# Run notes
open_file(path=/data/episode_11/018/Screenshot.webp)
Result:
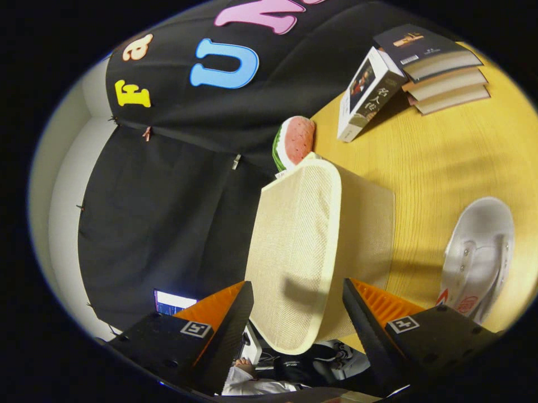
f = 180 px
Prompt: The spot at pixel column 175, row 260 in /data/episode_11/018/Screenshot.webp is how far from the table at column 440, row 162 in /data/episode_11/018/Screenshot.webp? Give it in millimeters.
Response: 1330

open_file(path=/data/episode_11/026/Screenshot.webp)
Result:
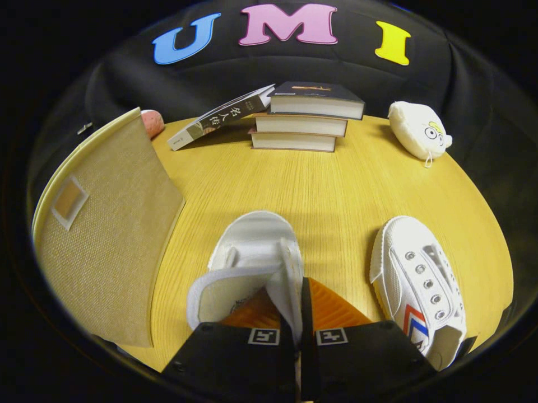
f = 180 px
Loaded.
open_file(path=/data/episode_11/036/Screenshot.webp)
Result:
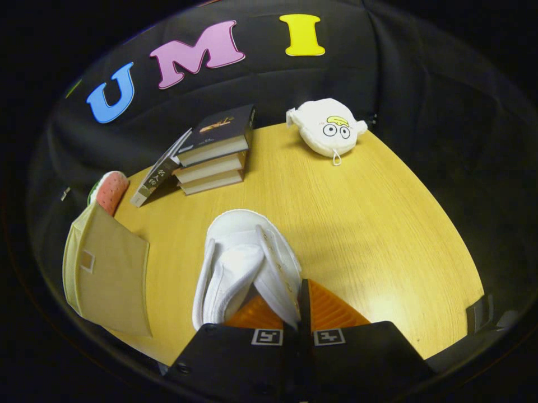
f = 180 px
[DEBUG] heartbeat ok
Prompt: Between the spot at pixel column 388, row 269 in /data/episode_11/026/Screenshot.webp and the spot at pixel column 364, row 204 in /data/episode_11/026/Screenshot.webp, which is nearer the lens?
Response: spot at pixel column 388, row 269 in /data/episode_11/026/Screenshot.webp

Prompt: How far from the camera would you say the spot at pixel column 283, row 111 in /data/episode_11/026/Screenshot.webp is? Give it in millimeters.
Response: 287

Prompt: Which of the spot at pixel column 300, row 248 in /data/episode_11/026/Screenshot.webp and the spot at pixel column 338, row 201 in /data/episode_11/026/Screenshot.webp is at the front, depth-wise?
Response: spot at pixel column 300, row 248 in /data/episode_11/026/Screenshot.webp

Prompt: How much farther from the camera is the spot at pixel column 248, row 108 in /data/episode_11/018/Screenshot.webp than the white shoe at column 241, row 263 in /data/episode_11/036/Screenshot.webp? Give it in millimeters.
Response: 638

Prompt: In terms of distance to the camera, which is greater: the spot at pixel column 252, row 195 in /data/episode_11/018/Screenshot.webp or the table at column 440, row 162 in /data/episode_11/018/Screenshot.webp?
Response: spot at pixel column 252, row 195 in /data/episode_11/018/Screenshot.webp

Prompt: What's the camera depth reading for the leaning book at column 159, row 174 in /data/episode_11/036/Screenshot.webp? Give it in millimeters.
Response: 396

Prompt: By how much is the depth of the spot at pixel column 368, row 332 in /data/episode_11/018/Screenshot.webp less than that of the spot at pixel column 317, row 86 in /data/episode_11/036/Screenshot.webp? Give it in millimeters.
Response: 524

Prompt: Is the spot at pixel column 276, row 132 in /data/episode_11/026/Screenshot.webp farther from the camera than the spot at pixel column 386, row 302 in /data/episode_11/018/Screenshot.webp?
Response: Yes

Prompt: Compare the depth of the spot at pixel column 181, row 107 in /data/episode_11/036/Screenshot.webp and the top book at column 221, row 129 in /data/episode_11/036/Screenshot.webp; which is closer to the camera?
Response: top book at column 221, row 129 in /data/episode_11/036/Screenshot.webp

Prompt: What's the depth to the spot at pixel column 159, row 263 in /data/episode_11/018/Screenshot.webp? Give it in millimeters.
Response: 1018

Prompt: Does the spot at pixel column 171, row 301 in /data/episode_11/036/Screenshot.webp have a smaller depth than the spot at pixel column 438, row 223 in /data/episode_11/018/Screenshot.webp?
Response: No

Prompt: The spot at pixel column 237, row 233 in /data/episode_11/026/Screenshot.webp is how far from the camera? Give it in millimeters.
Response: 177

